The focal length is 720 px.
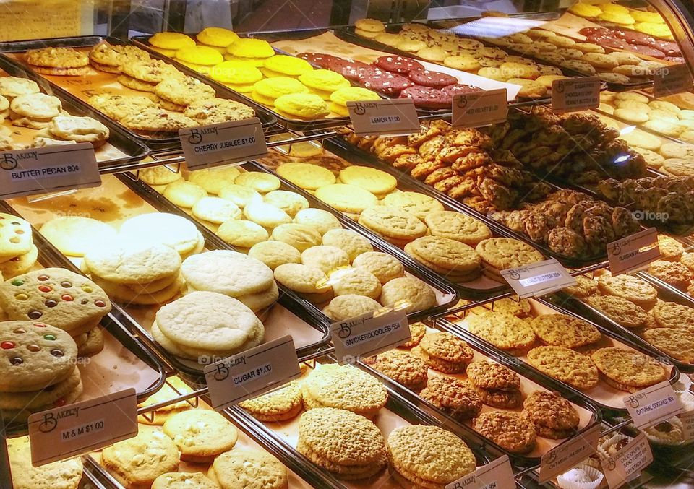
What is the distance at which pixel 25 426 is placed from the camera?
4.28 feet

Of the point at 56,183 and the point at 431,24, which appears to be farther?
the point at 431,24

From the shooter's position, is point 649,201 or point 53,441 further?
point 649,201

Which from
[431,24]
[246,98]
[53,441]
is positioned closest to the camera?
[53,441]

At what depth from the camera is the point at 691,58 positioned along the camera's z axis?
2.49 metres

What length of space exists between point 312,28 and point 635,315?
1.75 meters

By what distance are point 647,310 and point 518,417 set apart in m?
0.95

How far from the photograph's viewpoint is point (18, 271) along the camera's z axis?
172 cm

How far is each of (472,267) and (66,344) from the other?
1.26 metres

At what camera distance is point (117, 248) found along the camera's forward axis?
182 cm

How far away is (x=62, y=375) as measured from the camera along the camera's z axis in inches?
53.7

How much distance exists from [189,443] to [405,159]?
140 centimetres

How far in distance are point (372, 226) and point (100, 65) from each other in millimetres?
1033

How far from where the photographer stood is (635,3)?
3768 millimetres

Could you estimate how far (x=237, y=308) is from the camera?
1742 mm

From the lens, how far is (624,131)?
3.34 m

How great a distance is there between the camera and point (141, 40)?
2.60 metres

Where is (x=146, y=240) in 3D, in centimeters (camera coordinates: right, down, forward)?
(-55, -1, 195)

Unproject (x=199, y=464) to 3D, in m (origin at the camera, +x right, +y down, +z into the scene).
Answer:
(-0.39, 0.59, 1.92)

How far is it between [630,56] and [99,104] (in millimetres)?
2425

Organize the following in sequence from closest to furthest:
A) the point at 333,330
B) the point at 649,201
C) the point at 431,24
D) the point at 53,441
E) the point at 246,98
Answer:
the point at 53,441 < the point at 333,330 < the point at 246,98 < the point at 649,201 < the point at 431,24

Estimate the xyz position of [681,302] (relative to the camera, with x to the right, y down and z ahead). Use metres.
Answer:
(1.35, 0.23, 2.89)
